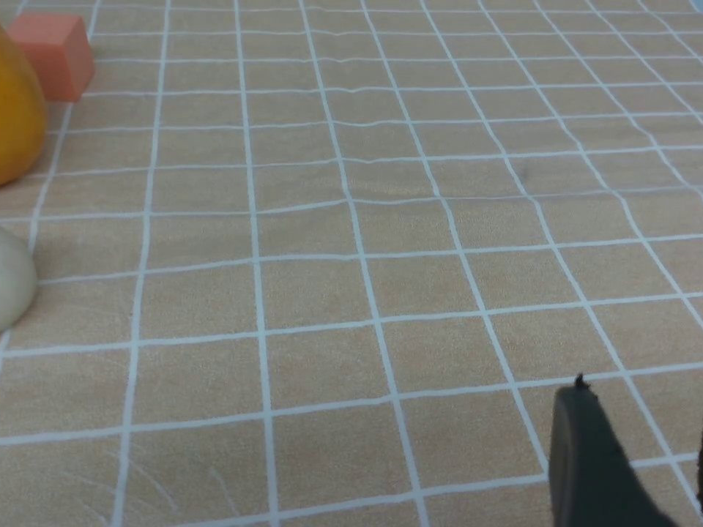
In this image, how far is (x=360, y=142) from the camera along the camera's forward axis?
0.382m

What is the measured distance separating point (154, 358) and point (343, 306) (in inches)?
3.11

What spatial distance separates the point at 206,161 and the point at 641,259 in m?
0.229

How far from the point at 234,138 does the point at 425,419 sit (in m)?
0.205

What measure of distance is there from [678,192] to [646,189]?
0.059 feet

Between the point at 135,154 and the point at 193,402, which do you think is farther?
the point at 135,154

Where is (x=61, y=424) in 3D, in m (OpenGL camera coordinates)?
(-0.102, -0.057, -0.240)

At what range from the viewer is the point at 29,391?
24.9cm

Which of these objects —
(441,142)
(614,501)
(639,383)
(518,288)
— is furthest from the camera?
(441,142)

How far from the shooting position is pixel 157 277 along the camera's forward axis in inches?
11.64

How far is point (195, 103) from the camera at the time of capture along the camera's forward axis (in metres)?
0.402

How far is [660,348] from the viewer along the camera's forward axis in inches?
10.96

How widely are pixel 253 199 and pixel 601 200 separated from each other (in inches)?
7.23

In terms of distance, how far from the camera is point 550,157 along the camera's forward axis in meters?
0.381

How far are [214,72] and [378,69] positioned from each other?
0.348ft

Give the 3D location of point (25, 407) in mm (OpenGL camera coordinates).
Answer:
(-116, -51, -245)

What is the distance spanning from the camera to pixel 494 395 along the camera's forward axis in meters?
0.257

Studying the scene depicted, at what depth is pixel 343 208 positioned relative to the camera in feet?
1.102

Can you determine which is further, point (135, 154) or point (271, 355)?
point (135, 154)

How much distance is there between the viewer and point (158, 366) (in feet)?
0.854

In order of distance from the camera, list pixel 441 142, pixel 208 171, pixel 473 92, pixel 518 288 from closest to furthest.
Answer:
pixel 518 288 → pixel 208 171 → pixel 441 142 → pixel 473 92

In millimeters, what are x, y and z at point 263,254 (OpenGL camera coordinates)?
(-41, 4, -309)

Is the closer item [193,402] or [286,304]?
[193,402]
